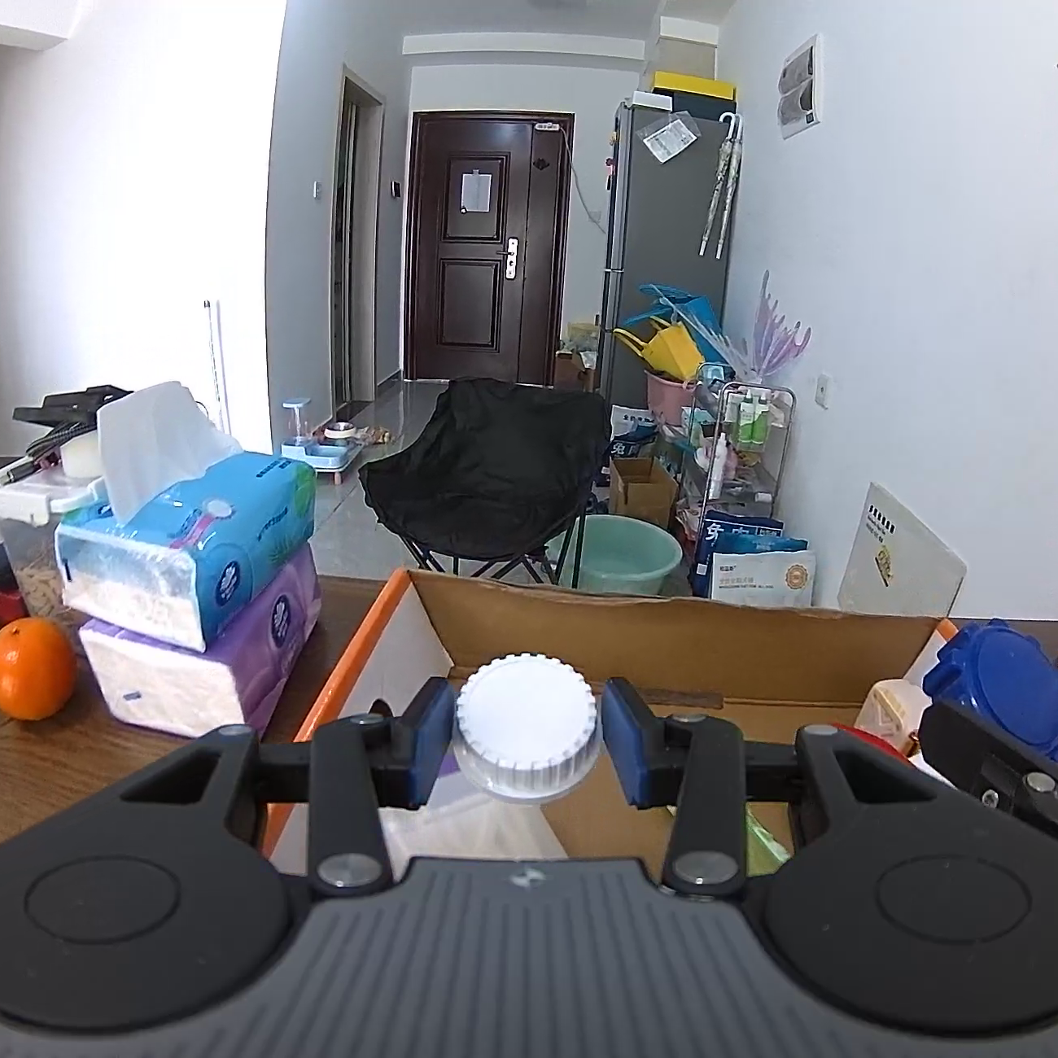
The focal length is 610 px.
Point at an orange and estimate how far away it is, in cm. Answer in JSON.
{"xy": [28, 659], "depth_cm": 25.0}
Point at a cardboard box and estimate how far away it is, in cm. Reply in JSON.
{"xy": [644, 490], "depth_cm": 202.5}
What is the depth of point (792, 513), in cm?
171.7
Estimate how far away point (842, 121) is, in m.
1.242
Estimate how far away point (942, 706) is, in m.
0.124
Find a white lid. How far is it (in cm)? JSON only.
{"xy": [526, 740], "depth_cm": 13.4}
